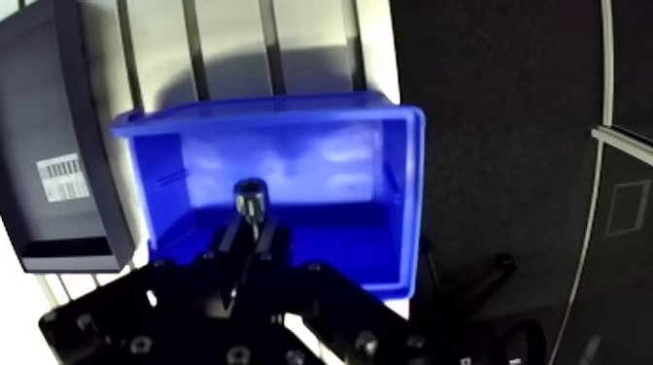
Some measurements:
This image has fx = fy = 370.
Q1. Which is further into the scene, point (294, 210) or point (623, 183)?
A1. Comparing point (623, 183) and point (294, 210), the more distant object is point (623, 183).

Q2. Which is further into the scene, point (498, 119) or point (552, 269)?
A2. Comparing point (552, 269) and point (498, 119), the more distant object is point (552, 269).

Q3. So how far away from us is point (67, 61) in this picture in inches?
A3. Point (67, 61) lies at roughly 7.7 inches from the camera.

